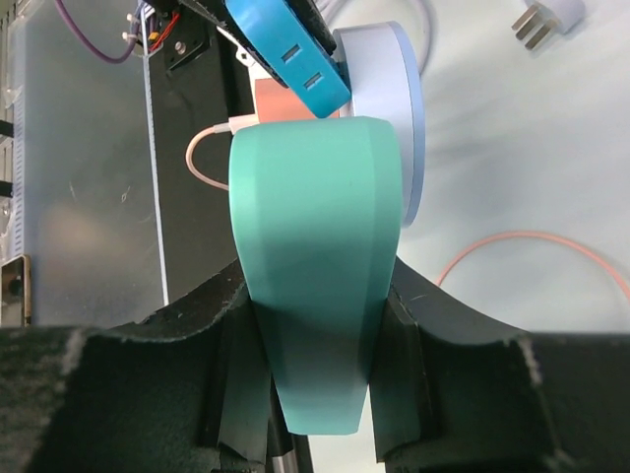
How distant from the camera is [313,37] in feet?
0.558

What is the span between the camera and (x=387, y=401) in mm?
96

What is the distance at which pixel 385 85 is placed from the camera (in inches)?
7.05

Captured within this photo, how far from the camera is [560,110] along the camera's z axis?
28.8 cm

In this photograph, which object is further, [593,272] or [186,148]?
[186,148]

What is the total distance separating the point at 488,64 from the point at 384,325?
28.3 cm

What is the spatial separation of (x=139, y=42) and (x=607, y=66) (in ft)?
1.925

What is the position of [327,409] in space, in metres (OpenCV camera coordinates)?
(-0.003, 0.074, 0.139)

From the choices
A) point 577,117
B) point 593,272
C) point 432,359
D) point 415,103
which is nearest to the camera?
point 432,359

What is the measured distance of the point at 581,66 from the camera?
0.951 ft

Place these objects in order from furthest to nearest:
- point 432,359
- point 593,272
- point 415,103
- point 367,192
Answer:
1. point 593,272
2. point 415,103
3. point 367,192
4. point 432,359

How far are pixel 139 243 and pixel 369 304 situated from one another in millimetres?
466

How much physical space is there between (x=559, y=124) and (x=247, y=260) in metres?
0.268

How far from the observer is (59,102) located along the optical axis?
706 mm

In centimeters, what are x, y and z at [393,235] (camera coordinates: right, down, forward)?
(1.3, 0.7, 9.0)

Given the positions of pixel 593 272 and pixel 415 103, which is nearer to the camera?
pixel 415 103

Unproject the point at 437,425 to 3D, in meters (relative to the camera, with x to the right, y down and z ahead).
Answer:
(0.016, 0.035, 0.061)

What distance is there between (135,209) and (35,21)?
63.5cm

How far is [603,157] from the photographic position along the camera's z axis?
267 mm

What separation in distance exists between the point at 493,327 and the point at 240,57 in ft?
1.457

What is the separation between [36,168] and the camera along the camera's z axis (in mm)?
692

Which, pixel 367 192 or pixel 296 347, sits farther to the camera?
pixel 296 347

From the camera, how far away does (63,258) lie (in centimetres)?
57.8
